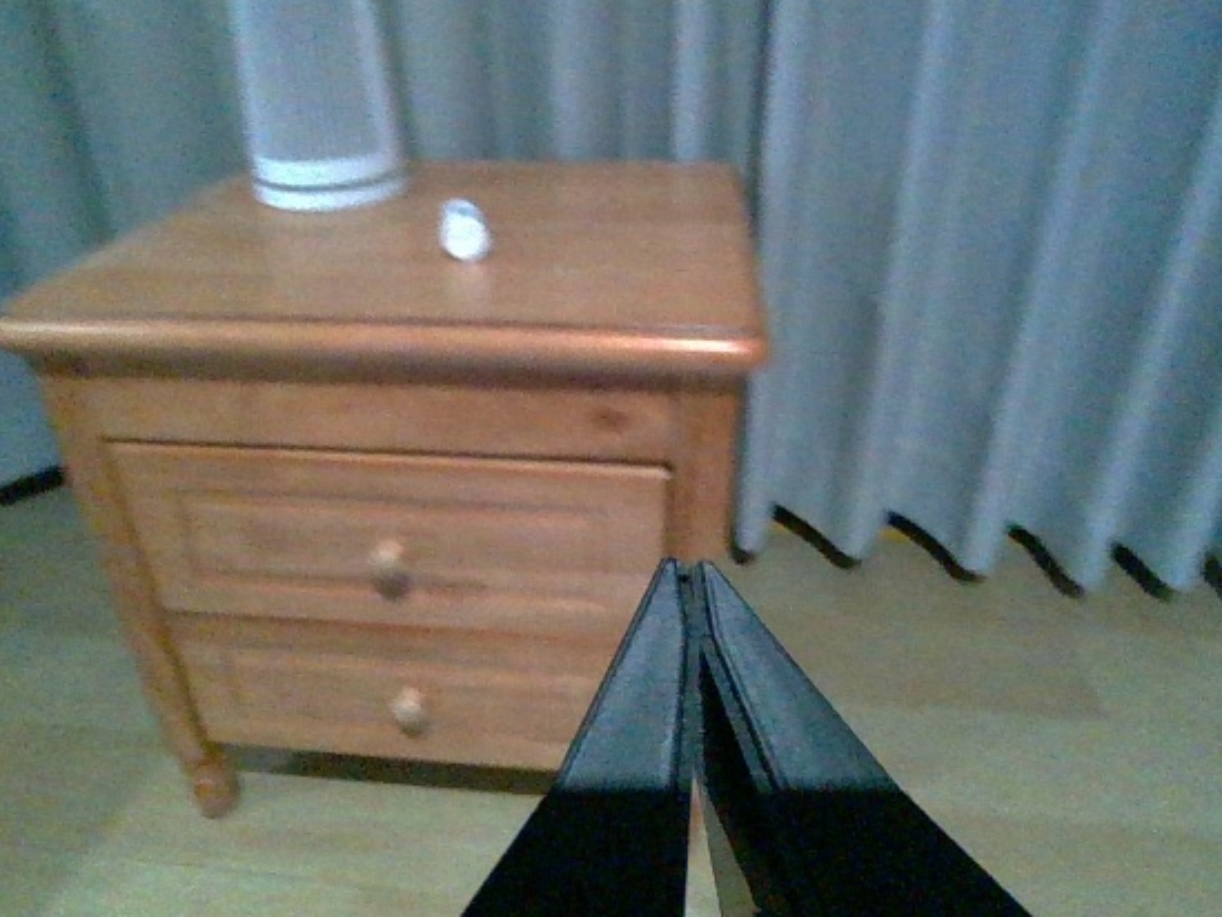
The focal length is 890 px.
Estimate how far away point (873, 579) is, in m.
1.06
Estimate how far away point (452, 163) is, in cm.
84.3
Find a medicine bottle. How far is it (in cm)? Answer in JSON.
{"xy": [468, 228], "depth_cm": 61.2}
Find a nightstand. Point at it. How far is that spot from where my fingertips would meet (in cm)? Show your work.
Where the fingertips would meet: pixel (678, 592), depth ≈ 10.0 cm
Nightstand: pixel (588, 283), depth ≈ 57.1 cm
Forward = object depth - fingertip depth = 57.1 - 10.0 = 47.1 cm
Right of the fingertips ≈ -2.1 cm
Down from the fingertips ≈ -9.3 cm
Total distance = √(forward² + right² + down²) = √(47.1² + (-2.1)² + (-9.3)²) = 48.1 cm
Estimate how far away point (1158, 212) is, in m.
0.84
